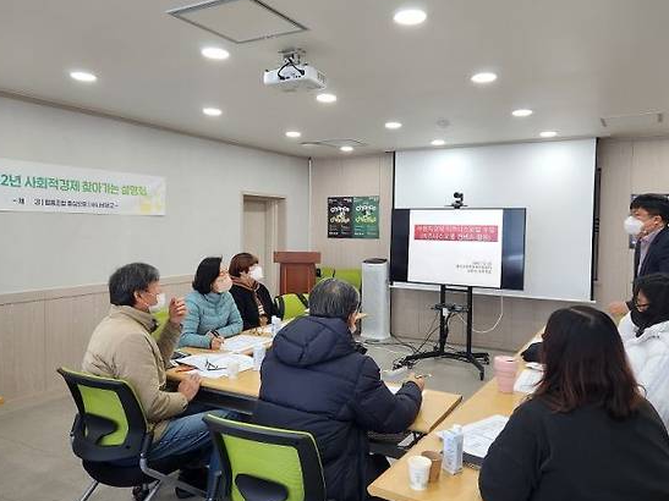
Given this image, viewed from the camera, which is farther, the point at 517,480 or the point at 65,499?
the point at 65,499

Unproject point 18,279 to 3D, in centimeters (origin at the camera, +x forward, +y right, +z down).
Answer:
(405, -254, 23)

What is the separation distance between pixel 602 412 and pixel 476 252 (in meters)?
4.34

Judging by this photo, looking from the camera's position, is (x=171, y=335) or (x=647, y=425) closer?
(x=647, y=425)

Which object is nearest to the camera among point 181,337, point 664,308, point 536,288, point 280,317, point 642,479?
point 642,479

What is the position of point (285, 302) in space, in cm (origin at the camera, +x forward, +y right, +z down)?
(440, -43, 46)

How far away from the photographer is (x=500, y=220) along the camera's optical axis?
210 inches

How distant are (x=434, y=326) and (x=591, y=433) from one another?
5365 mm

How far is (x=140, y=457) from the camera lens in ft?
6.90

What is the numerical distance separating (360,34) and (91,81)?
2108mm

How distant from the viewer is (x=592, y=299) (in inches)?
214

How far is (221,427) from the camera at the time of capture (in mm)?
1586

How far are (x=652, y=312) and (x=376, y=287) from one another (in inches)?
174

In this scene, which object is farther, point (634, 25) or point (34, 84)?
point (34, 84)

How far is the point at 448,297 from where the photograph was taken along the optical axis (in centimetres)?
630

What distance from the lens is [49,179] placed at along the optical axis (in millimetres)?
4207

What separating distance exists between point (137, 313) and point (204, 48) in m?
1.56

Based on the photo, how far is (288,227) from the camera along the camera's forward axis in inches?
276

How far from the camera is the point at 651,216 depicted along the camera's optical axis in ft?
10.7

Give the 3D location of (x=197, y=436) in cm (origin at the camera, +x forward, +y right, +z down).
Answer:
(227, -62, 84)

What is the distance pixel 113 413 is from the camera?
6.89 feet

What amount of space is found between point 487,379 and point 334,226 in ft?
10.6

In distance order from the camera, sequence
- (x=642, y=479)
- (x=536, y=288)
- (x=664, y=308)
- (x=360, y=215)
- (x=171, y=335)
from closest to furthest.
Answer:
(x=642, y=479) → (x=664, y=308) → (x=171, y=335) → (x=536, y=288) → (x=360, y=215)
